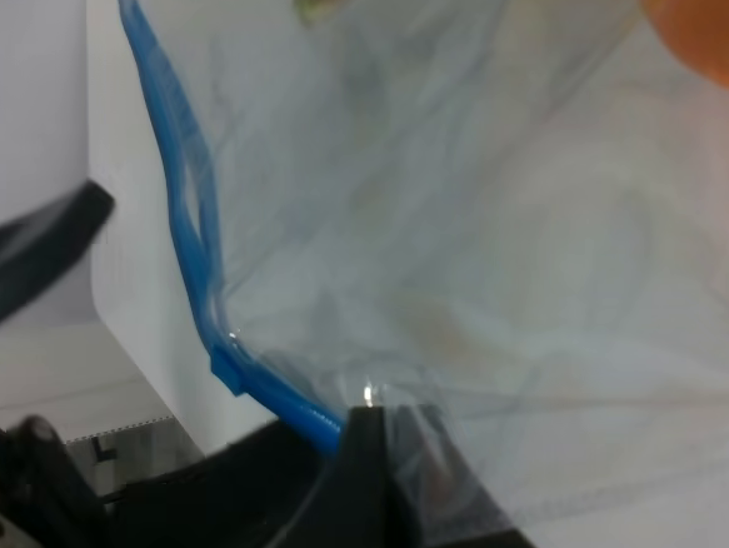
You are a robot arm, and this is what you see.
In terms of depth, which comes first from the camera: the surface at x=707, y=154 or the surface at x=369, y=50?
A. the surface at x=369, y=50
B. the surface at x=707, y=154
B
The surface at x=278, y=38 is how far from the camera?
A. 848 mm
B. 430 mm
B
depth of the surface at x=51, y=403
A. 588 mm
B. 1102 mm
B
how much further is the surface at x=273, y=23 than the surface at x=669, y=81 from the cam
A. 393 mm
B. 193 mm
B
